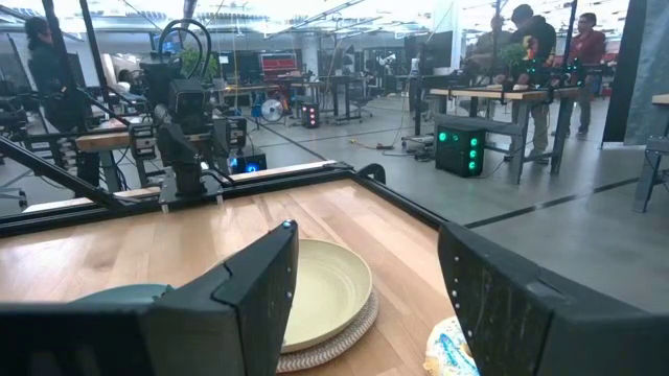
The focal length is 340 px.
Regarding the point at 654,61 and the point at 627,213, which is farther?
the point at 654,61

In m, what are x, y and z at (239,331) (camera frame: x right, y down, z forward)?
(-0.017, 0.027, 0.064)

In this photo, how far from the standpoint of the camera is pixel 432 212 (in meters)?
0.587

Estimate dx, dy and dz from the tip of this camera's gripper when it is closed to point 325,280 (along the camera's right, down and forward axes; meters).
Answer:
(-0.019, 0.096, 0.309)

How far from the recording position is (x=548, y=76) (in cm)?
301.2

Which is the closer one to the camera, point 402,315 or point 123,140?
point 402,315

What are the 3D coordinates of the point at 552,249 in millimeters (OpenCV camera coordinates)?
(1338, 375, 2045)

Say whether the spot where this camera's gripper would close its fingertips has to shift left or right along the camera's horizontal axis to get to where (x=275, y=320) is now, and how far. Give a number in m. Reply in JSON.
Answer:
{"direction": "left", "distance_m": 0.025}

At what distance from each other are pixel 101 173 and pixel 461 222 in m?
2.293

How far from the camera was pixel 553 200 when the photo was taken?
9.065 ft

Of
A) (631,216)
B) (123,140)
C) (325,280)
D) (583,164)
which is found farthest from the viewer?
(583,164)

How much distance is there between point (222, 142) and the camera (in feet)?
1.804

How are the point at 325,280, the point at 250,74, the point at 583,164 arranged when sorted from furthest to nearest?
the point at 250,74, the point at 583,164, the point at 325,280

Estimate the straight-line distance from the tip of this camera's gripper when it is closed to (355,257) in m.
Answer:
0.320

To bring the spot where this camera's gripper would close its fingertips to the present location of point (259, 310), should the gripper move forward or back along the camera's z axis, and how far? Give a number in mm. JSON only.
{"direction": "back", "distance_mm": 35}

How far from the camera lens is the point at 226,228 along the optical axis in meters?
0.593

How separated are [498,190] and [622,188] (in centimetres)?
107.1

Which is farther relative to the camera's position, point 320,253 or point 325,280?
point 320,253

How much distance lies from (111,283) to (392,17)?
5.485 metres

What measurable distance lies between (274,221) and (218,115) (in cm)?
21.7

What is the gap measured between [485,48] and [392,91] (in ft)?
6.453

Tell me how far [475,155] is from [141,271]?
3.384m

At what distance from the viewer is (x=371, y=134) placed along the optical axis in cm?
522.7

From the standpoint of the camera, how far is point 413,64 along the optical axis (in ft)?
13.990

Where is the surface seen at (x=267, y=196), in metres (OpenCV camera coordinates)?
(-0.143, 0.020, 0.739)

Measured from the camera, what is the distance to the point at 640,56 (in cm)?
383.4

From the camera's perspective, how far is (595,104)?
4.542 meters
